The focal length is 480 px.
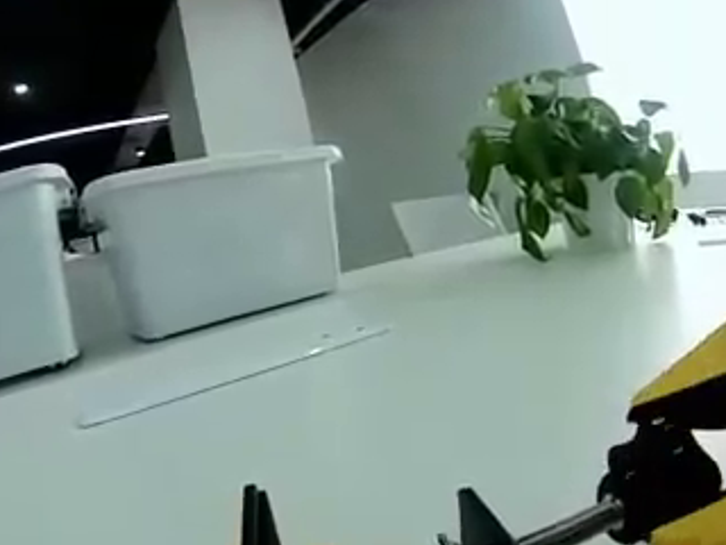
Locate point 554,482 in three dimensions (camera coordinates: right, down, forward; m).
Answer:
(0.077, 0.078, 0.163)

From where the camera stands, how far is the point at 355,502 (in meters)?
0.18

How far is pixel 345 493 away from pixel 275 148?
2.88m

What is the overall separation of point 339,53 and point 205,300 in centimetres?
362.3

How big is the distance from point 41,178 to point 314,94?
156.73 inches

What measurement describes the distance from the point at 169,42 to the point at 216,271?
2.86 m

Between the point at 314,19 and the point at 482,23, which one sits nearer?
the point at 482,23

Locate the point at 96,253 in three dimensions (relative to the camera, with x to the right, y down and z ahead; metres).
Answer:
(-0.427, -0.039, 0.690)

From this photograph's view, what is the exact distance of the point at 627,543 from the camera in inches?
3.68

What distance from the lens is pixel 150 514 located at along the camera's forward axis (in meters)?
0.18

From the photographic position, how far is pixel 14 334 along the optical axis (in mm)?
506

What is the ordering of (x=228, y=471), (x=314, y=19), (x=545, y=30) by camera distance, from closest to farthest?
(x=228, y=471)
(x=545, y=30)
(x=314, y=19)

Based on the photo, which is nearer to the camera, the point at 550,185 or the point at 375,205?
the point at 550,185

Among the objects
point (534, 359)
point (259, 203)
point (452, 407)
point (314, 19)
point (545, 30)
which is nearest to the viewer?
point (452, 407)

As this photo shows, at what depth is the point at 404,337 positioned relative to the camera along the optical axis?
42.4 centimetres

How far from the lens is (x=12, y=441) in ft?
0.93

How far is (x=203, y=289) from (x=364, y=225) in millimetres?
3364

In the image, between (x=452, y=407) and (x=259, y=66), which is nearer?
(x=452, y=407)

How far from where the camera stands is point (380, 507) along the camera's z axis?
17.0 centimetres

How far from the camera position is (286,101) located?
9.654ft

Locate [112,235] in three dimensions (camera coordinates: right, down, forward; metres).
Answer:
(-0.339, -0.058, 0.591)

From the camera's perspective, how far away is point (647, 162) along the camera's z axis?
2.144ft

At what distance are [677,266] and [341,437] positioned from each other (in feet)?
1.62
